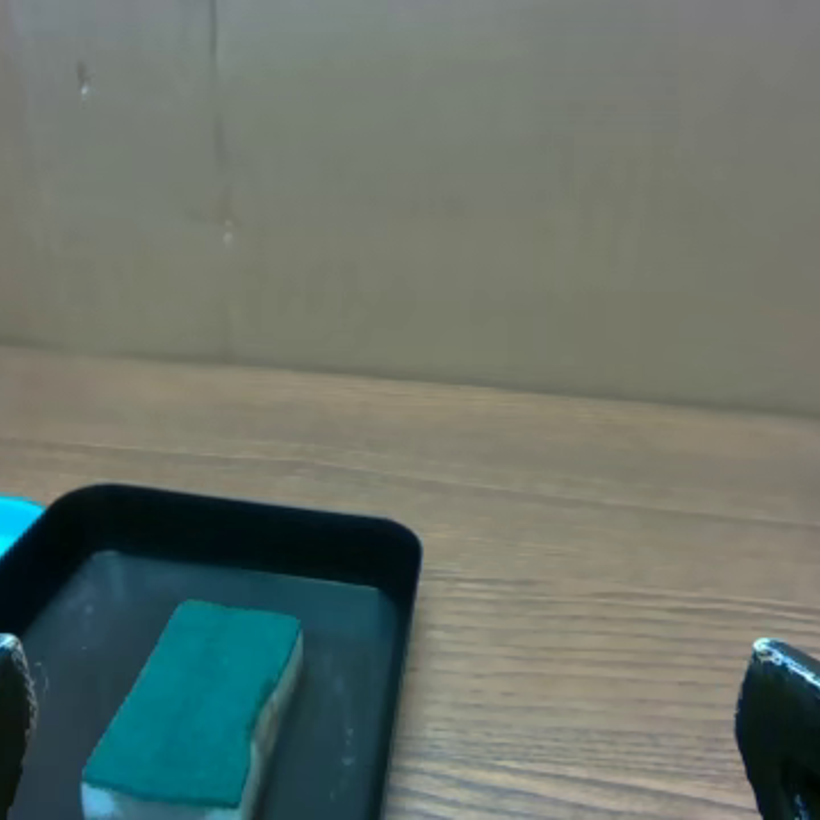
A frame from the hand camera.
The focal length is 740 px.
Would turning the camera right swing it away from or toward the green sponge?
away from
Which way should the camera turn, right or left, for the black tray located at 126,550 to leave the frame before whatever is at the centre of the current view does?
right
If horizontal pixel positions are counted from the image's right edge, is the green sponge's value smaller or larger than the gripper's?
larger
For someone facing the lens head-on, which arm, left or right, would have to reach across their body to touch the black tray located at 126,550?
left
